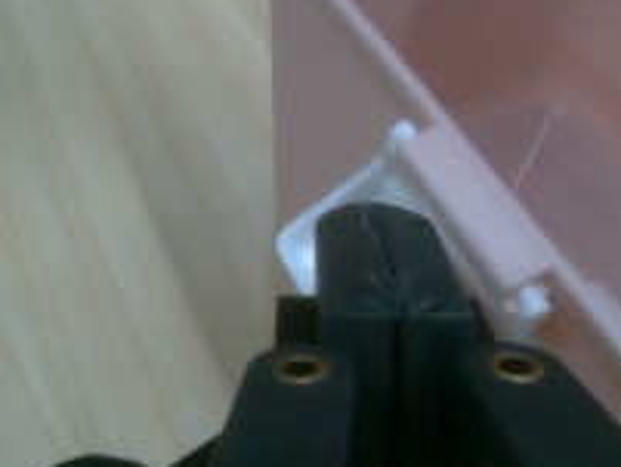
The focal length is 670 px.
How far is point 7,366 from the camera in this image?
219 mm

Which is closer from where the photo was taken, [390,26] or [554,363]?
[554,363]

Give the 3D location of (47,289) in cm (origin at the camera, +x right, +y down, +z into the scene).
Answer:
(-9.2, 1.9, 23.5)

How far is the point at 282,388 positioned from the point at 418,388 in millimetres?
18

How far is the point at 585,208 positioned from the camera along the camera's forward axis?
10.40 inches

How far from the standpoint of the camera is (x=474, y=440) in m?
0.067

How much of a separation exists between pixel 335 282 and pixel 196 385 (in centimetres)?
14.9

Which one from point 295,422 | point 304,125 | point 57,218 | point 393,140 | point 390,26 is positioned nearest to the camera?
point 295,422

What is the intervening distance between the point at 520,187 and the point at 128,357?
0.163 metres

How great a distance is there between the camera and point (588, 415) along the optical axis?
6.3 cm

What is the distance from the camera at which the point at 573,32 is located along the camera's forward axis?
10.44 inches

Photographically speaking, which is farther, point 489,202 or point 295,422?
point 489,202

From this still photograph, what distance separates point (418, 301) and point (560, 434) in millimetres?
22

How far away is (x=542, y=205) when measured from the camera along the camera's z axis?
265 mm

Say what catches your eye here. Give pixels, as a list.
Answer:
- white latch [304,245]

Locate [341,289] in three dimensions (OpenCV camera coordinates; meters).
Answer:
(0.004, 0.007, 0.080)

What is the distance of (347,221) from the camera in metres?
0.093

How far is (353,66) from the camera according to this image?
0.403 ft
